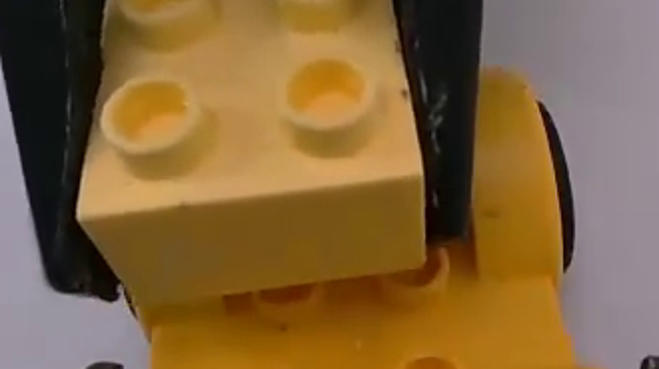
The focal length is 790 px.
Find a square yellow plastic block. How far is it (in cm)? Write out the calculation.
Position in the image: (252, 152)
Endpoints: (91, 139), (409, 92)
Apparent span = sqrt((409 - 91)^2 + (139 - 92)^2) = 321 px
True span ≈ 3.3 cm
Distance from the camera = focal length * true span / apparent span = 790 * 3.3 / 321 = 8.1 cm
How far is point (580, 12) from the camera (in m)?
0.162
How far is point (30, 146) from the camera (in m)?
0.078
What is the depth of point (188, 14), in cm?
8.2
